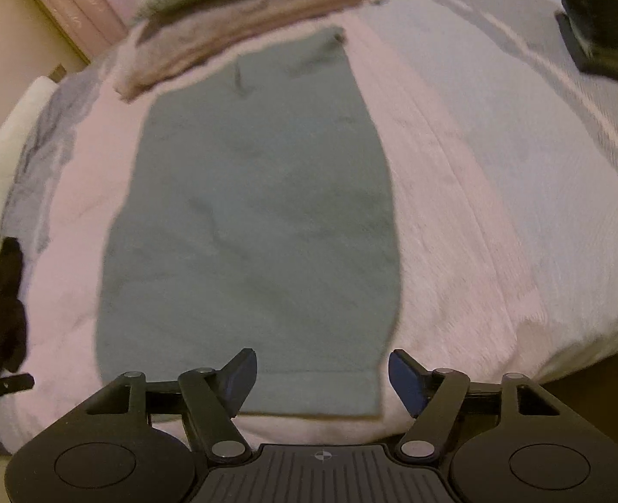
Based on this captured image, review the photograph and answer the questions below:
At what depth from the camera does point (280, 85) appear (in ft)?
1.669

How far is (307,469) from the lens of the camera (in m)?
0.051

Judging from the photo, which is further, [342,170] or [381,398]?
[342,170]

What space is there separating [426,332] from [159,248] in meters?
0.354

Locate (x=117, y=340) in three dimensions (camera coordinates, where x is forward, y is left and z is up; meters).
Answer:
(0.363, 0.259, -0.112)

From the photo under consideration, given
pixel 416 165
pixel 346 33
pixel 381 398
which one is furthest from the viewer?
pixel 346 33

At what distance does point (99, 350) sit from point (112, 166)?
15.82 inches

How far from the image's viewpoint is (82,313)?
418 millimetres

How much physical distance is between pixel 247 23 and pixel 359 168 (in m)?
0.547

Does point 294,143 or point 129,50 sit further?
point 129,50

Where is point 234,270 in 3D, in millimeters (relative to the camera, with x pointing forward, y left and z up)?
(362, 85, -21)

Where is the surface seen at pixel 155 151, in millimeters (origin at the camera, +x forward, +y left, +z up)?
(537, 289, 192)

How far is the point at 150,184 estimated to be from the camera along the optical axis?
1.617ft

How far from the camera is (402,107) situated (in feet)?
1.358

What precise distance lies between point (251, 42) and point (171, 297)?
0.620m

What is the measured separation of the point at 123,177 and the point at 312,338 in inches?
19.48

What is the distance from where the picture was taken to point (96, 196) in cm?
55.4

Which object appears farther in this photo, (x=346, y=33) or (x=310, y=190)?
(x=346, y=33)

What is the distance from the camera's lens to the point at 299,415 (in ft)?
0.901

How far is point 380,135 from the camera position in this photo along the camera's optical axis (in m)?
0.396

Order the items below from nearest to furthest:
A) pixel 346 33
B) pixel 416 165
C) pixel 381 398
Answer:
pixel 381 398 → pixel 416 165 → pixel 346 33

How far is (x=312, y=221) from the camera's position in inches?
14.26

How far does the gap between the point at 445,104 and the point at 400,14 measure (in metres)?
0.346
